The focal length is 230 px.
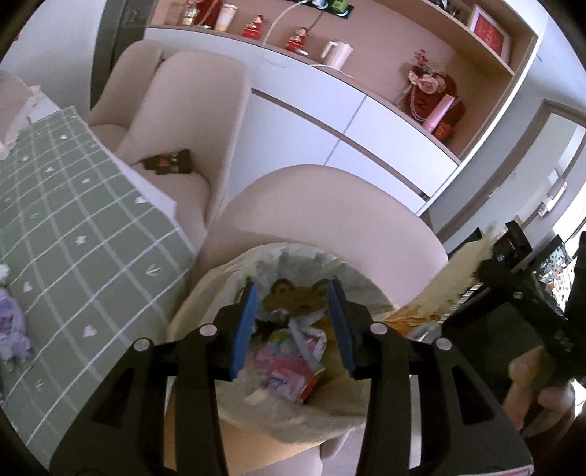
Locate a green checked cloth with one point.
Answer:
(73, 237)

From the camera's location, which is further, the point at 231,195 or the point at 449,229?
the point at 449,229

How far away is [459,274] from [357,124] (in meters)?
0.718

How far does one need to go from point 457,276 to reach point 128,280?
0.298 metres

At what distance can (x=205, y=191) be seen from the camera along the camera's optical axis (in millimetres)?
779

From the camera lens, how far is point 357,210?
0.892ft

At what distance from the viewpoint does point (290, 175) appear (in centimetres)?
24.8

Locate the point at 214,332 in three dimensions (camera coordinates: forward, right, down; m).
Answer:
(0.076, -0.029, 0.038)

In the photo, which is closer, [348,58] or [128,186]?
[128,186]

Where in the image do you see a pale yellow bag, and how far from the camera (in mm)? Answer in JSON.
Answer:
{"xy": [219, 292], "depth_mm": 196}

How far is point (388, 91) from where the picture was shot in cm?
80.4

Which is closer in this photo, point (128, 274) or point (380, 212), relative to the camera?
point (128, 274)

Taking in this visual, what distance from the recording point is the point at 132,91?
2.101ft

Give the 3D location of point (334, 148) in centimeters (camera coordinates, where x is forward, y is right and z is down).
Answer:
(79.6, 16.3, -31.7)

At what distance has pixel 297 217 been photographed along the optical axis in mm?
261

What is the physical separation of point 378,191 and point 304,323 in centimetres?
19.5

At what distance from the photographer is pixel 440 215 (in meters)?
2.384

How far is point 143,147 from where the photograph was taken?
70.2cm

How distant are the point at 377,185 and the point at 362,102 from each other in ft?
1.055
